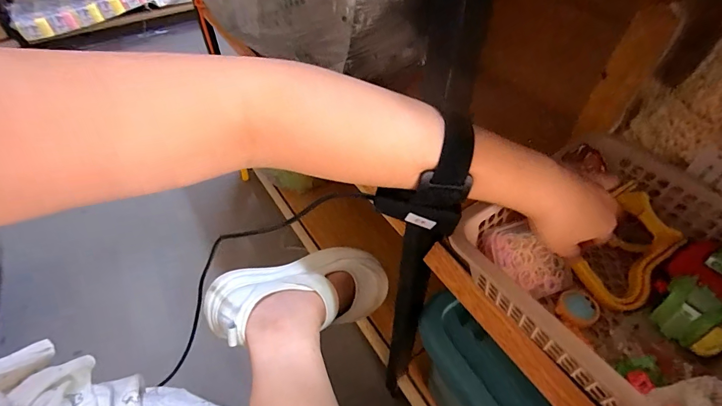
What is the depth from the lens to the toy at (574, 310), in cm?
34.9
